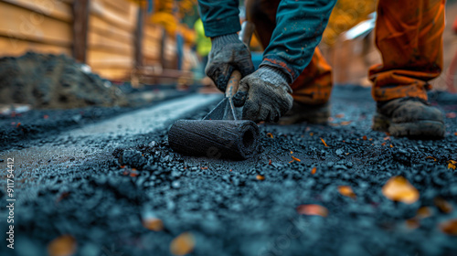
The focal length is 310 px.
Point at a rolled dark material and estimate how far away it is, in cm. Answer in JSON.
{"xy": [215, 138], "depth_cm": 66.6}
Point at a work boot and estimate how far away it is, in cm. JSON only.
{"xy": [409, 118], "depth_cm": 90.9}
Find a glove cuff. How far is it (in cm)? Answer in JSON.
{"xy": [224, 40], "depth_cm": 87.8}
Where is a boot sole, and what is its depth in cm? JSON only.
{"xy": [409, 127], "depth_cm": 90.4}
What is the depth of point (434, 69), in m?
1.004
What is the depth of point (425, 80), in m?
1.016
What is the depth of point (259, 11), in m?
1.117
